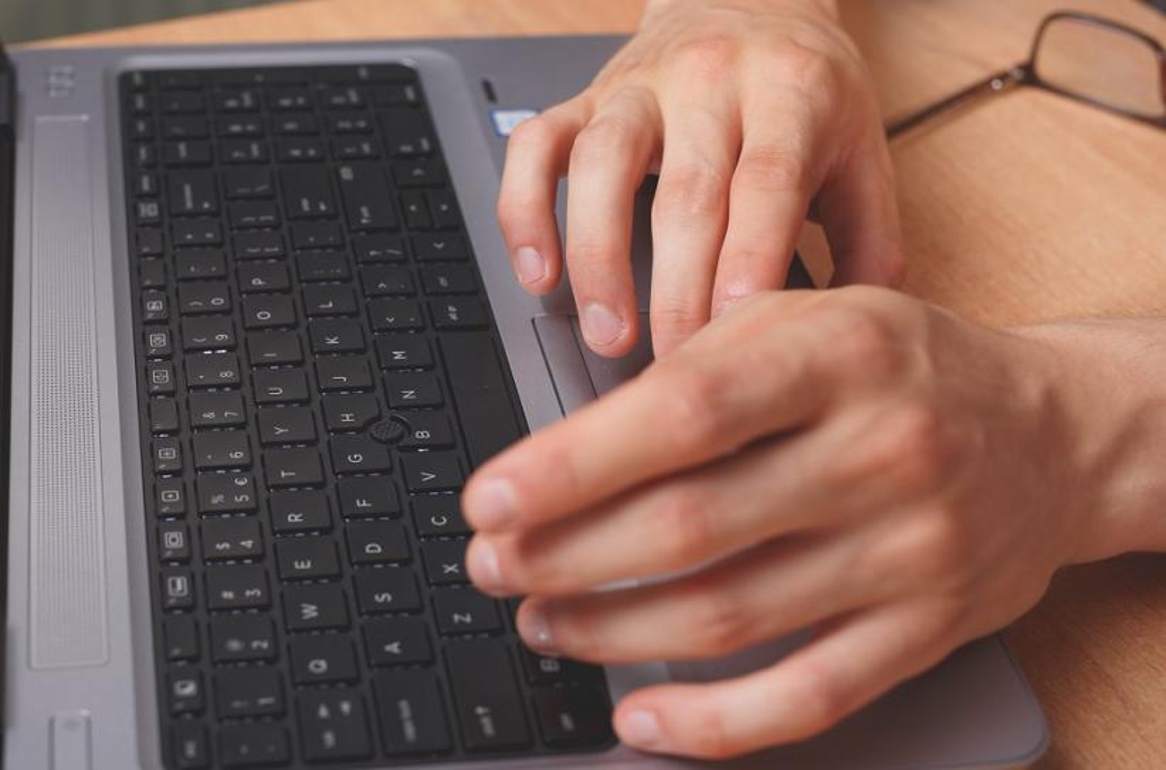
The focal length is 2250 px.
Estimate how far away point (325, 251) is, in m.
0.664
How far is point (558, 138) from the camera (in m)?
0.651
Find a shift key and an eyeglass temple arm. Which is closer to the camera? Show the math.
Shift key: pixel (485, 695), depth ≈ 52.9 cm
Eyeglass temple arm: pixel (961, 99), depth ≈ 80.6 cm
Comparison: 52.9 < 80.6
Answer: shift key
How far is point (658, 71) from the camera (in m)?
0.683
